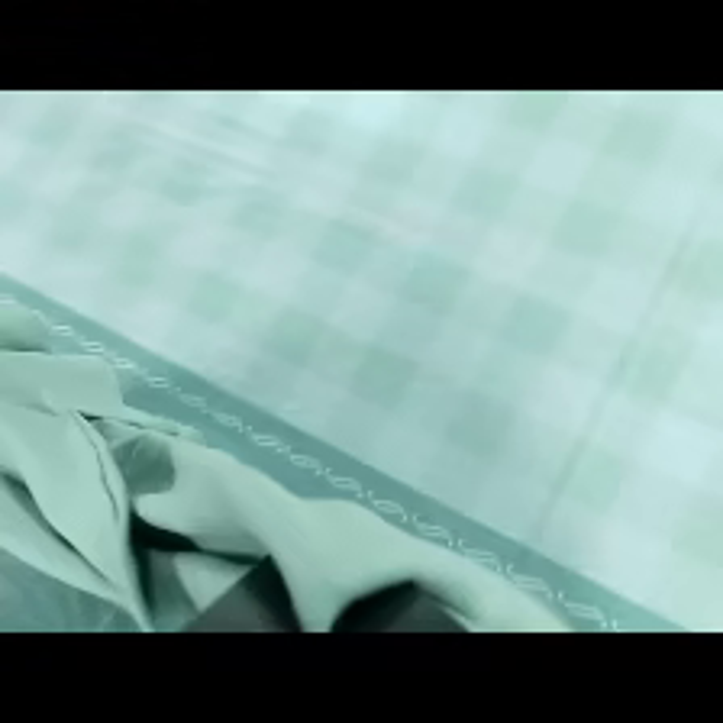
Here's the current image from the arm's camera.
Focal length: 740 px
Prompt: Which is the more distant of point (488, 427) and point (166, 221)?
Response: Point (166, 221).

Prompt: Which is the more distant of point (540, 317) and point (130, 275)?
Response: Point (130, 275).

Prompt: Estimate how far from the lens point (324, 330) is. Answer in metres. Round it.
Response: 0.55 m.

Prompt: how far apart point (540, 317) and point (130, 234)
Answer in metres. Round it.
Response: 0.33 m.

Prompt: Kindly provide the distance between point (166, 221) and point (324, 330). Answer in metres. Round it.
Response: 0.17 m.

Prompt: Camera distance of point (75, 340)? Answer in metres. Round it.
Response: 0.61 m.

